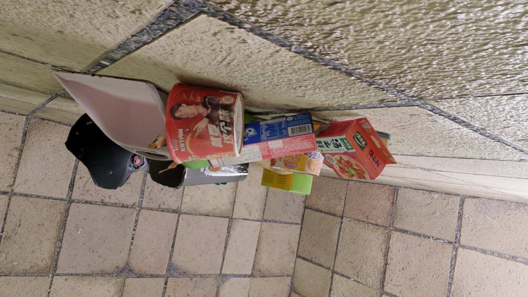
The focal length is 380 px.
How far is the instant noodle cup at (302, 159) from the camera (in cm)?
83.3
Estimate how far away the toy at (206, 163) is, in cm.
80.5
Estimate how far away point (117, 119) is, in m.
0.748
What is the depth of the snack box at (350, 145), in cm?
71.3
